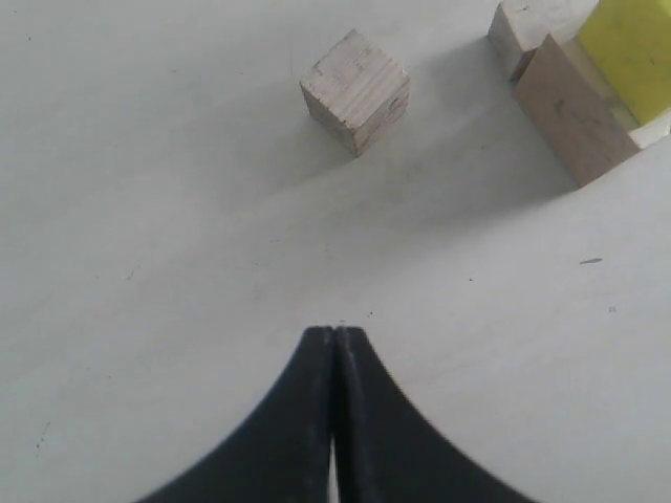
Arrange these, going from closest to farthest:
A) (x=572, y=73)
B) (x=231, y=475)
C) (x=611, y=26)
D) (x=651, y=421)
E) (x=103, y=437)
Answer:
(x=231, y=475), (x=611, y=26), (x=572, y=73), (x=651, y=421), (x=103, y=437)

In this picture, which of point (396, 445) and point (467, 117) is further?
point (467, 117)

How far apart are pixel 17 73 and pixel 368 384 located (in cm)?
42.1

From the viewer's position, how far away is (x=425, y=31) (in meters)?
0.37

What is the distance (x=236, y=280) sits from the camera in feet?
1.16

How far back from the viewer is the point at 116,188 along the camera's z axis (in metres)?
0.37

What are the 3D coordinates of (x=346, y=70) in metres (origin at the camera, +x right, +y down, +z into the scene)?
(0.008, -0.098, 0.320)

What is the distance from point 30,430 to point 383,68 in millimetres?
332

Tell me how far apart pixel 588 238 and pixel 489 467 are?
0.16 metres

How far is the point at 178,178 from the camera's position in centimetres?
37.1

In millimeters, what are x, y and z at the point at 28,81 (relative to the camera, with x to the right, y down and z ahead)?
(-231, -112, 396)

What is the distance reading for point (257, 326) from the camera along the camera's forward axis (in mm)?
347

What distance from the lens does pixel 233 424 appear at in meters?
0.34

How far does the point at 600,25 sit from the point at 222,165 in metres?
0.24

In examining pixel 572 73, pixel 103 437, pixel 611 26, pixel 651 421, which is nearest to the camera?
pixel 611 26

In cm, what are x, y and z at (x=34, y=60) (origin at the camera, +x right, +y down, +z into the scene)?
(-22.8, -12.9, 39.9)

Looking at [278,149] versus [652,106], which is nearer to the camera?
[652,106]

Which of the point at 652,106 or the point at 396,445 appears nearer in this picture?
the point at 396,445

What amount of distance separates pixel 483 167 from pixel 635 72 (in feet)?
0.37

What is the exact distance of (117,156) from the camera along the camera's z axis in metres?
0.38

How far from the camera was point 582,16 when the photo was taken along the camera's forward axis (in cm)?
28.3

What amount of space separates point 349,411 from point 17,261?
1.203ft

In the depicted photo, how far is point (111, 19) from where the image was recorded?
39.8cm
